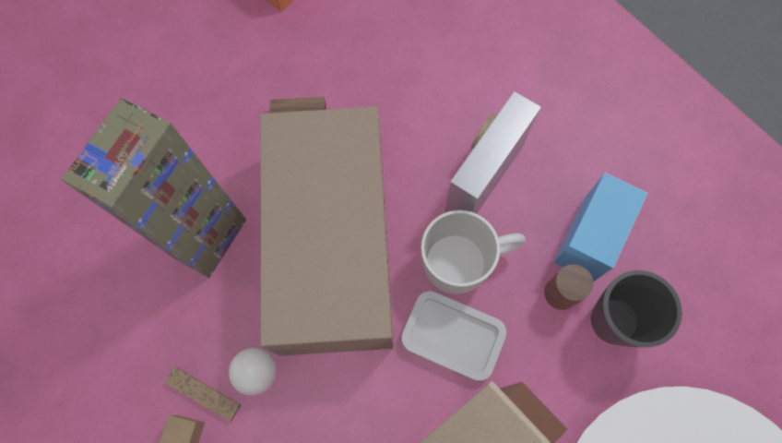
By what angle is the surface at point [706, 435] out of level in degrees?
17°.
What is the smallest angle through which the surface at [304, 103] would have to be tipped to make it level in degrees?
0°.
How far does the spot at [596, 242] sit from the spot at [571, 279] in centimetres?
4 centimeters.
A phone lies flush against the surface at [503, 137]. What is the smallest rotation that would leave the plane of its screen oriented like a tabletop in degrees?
0°.
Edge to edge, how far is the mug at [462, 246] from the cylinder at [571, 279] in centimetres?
5 centimeters.
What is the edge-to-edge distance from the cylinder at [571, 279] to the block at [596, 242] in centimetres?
1 centimeter.
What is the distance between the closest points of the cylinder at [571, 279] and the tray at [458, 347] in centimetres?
6 centimeters.
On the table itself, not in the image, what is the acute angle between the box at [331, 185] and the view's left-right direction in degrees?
86°.
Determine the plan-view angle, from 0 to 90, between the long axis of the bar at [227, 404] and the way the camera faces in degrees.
58°.
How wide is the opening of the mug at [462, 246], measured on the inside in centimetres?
7 centimeters.
